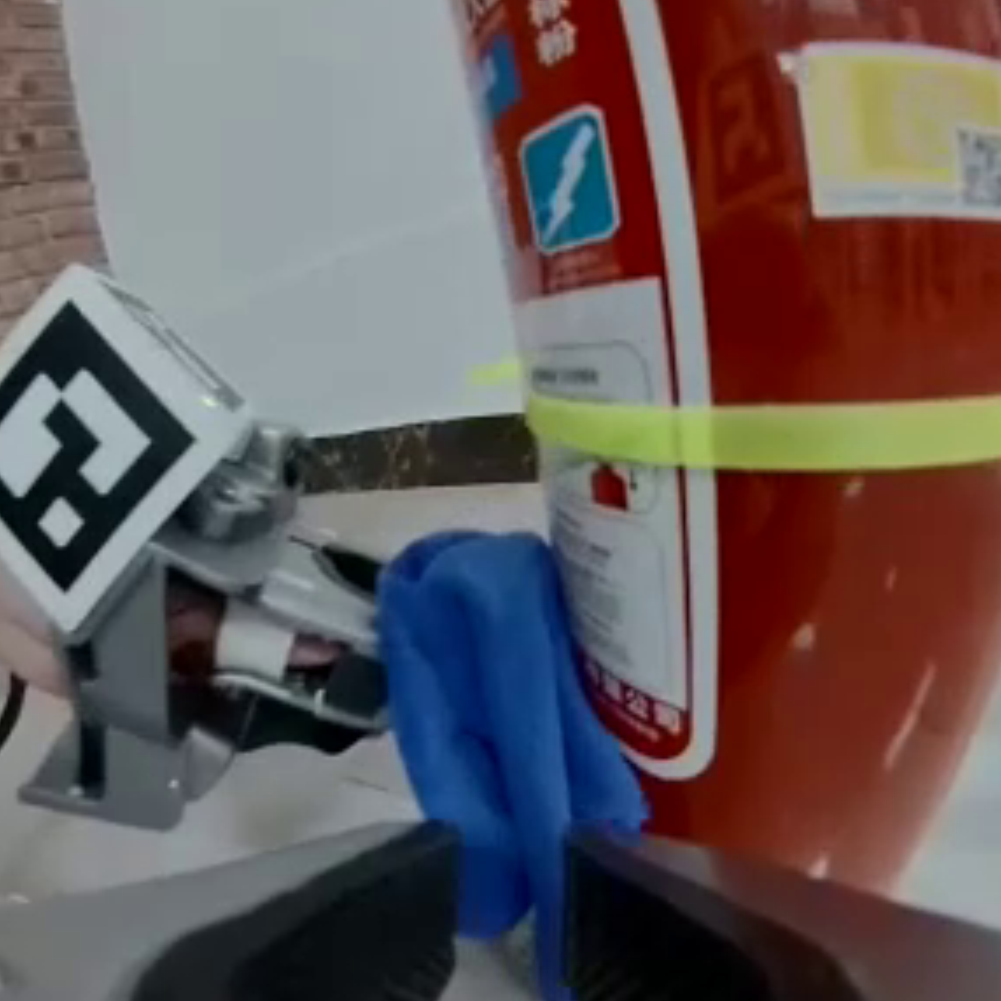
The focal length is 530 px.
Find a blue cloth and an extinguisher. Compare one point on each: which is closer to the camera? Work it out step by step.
Blue cloth: at (474, 736), depth ≈ 12.0 cm
Extinguisher: at (824, 432), depth ≈ 6.9 cm
Comparison: 6.9 < 12.0
Closer to the camera: extinguisher
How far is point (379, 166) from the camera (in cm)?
56.2
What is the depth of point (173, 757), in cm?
14.1
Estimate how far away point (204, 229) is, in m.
0.697
